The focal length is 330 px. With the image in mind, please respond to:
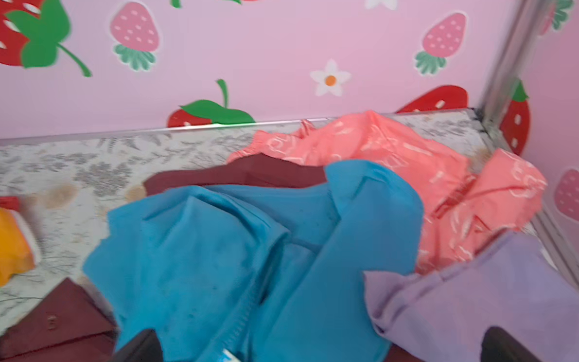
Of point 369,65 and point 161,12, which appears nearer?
point 161,12

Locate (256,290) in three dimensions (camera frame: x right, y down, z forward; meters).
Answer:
(-0.024, 0.077, 0.256)

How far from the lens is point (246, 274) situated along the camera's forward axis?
265mm

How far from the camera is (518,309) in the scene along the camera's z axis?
29.1cm

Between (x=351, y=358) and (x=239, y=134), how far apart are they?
37.4 cm

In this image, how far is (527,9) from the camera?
1.357 ft

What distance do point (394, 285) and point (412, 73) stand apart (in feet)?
1.227

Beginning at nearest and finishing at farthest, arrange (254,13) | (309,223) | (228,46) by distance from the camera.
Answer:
(309,223) < (254,13) < (228,46)

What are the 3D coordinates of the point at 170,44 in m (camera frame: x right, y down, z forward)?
(-0.169, -0.186, 0.482)

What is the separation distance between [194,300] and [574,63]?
1.614 ft

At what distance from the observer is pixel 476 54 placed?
0.486 m

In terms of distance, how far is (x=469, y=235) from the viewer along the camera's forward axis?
0.342 meters

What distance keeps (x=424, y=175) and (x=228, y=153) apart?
0.285 m

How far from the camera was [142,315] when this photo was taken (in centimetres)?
25.7

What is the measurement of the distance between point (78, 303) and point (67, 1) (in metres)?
0.353

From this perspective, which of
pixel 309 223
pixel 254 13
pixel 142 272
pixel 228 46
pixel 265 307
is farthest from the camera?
pixel 228 46

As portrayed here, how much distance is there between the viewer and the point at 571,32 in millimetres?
368

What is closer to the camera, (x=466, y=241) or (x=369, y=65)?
(x=466, y=241)

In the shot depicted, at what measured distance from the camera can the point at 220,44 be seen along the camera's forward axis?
0.480 metres

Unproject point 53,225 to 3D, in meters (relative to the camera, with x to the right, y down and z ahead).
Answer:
(-0.300, 0.052, 0.457)

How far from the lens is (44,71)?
0.516 meters

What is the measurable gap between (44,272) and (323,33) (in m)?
0.452
